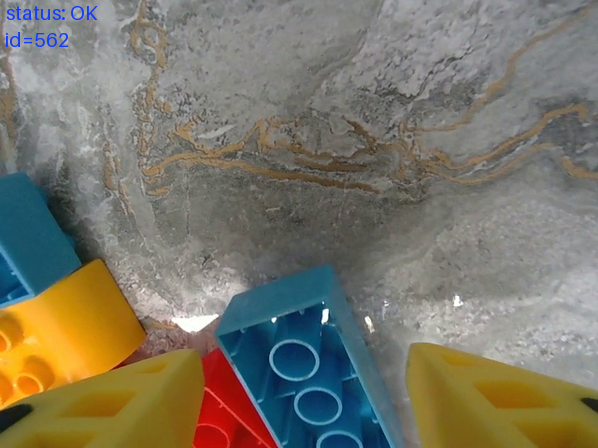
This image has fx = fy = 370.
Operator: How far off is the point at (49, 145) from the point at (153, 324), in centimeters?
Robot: 6.4
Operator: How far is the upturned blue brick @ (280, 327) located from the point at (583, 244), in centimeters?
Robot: 8.6
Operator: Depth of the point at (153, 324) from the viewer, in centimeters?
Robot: 12.2
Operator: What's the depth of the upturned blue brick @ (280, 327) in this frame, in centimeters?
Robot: 9.6
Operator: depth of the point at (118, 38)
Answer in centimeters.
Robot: 9.4
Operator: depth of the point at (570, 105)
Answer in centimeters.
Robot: 8.8
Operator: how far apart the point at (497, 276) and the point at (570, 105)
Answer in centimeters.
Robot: 4.8
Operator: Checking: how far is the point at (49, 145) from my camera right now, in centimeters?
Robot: 10.5
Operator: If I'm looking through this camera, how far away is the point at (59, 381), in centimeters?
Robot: 10.8
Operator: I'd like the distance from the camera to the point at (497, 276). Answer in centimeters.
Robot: 10.4
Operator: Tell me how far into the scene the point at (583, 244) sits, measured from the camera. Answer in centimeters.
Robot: 9.9
